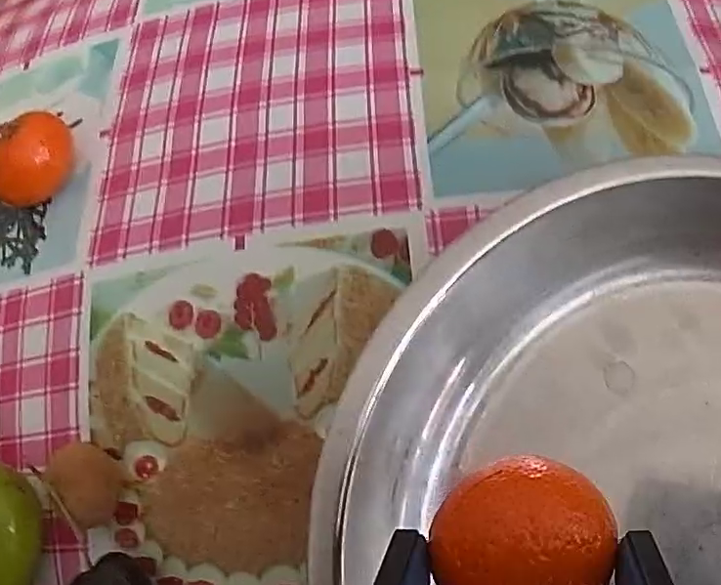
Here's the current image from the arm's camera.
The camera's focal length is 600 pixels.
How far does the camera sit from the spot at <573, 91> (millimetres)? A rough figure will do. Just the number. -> 207
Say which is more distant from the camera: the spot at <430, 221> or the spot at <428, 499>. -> spot at <430, 221>
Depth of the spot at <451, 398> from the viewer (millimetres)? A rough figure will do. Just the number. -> 161
